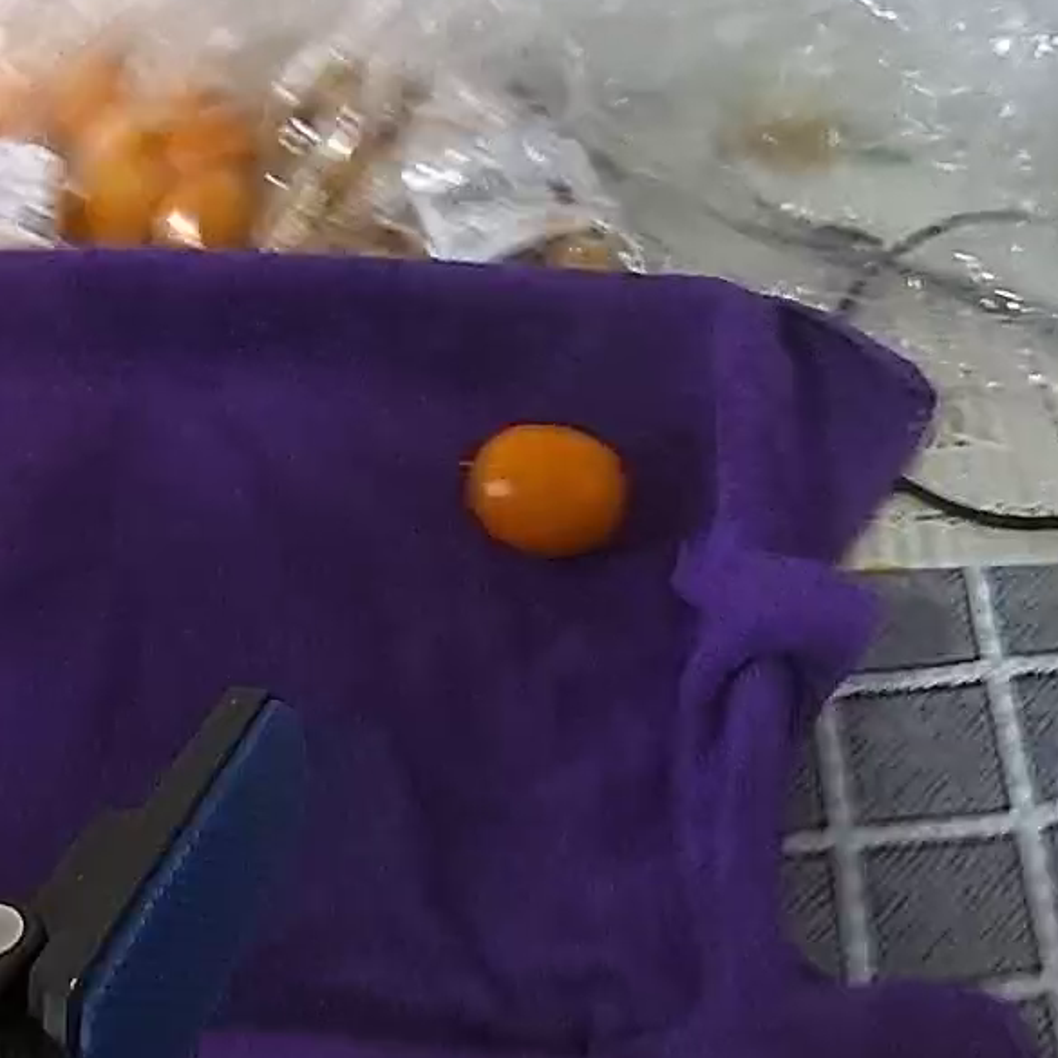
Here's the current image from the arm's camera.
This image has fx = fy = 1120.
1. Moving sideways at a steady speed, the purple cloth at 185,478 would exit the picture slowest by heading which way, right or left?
right
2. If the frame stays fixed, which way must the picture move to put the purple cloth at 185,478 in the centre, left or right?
right
